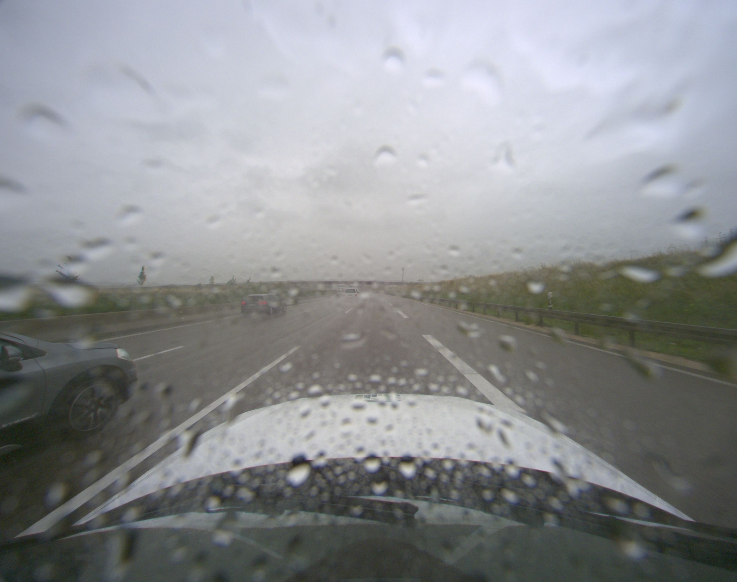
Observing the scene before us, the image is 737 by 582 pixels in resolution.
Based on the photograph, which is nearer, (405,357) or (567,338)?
(405,357)

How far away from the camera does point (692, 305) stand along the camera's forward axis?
9.37 meters

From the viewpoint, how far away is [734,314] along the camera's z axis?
26.8ft

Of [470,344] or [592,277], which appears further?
[592,277]

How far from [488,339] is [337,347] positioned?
442cm

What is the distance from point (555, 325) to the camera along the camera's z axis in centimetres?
1217

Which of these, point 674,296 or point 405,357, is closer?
point 405,357

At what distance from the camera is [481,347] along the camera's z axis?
7197mm

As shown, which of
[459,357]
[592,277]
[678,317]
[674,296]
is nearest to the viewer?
[459,357]

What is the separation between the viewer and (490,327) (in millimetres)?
11018

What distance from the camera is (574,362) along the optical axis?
5.62 meters

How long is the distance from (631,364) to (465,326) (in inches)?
244

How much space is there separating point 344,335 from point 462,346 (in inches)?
162

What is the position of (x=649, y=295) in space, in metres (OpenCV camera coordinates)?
(11.38, 0.24, 11.38)

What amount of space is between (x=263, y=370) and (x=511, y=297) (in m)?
21.6

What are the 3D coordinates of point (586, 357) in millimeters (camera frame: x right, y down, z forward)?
(4661, 1460, 6032)

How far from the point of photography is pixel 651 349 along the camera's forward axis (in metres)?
6.75

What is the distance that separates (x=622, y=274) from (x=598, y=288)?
130 centimetres

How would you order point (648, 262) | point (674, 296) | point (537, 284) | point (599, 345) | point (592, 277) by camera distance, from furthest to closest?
1. point (537, 284)
2. point (592, 277)
3. point (648, 262)
4. point (674, 296)
5. point (599, 345)

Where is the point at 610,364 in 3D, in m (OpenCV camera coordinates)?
(4.64, 1.46, 5.41)

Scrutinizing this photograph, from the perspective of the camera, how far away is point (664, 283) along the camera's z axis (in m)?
11.5

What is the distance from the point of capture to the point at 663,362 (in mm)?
5482

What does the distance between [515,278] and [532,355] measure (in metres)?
21.9
